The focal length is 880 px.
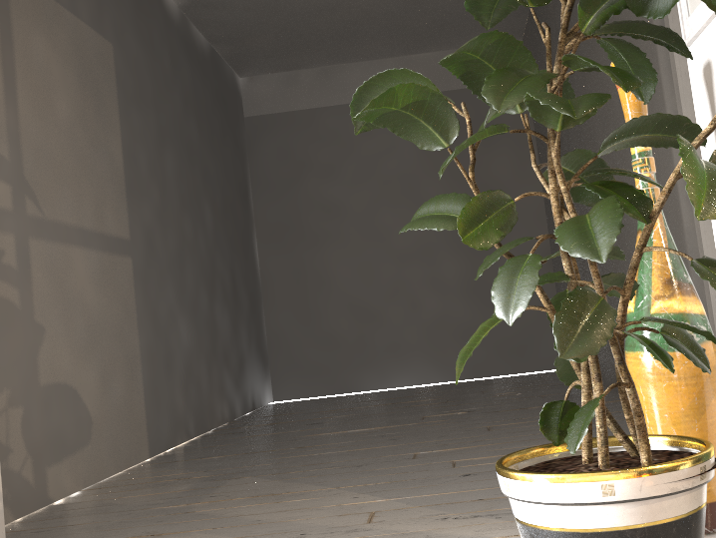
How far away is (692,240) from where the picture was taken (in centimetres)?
340

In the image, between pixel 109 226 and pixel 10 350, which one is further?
pixel 109 226

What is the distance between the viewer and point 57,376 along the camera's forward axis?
3808 mm

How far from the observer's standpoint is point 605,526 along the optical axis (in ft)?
4.31

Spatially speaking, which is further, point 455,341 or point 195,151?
point 455,341

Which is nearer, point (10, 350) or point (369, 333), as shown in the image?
point (10, 350)

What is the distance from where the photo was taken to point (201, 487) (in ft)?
11.7

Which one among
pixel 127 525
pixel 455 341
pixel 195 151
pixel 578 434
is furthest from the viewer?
pixel 455 341

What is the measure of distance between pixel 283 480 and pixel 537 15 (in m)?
4.59

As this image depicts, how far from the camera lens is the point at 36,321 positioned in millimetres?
3674

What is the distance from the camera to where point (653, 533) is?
1312 mm

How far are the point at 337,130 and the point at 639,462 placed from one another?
6.87 m

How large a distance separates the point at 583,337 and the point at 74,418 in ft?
10.1

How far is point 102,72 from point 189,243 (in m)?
1.54

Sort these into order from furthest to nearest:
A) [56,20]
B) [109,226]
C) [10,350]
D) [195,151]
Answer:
[195,151]
[109,226]
[56,20]
[10,350]

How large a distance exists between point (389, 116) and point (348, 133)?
6643mm

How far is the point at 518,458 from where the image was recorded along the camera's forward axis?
158cm

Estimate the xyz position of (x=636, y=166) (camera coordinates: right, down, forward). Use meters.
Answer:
(0.66, -0.24, 2.06)

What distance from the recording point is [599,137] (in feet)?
16.0

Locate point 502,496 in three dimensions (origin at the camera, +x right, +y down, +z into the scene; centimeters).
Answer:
(43, 68, 266)

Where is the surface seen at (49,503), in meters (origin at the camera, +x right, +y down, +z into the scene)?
(-1.23, 0.93, 3.61)

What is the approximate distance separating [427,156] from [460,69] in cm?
652

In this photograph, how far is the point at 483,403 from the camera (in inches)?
218
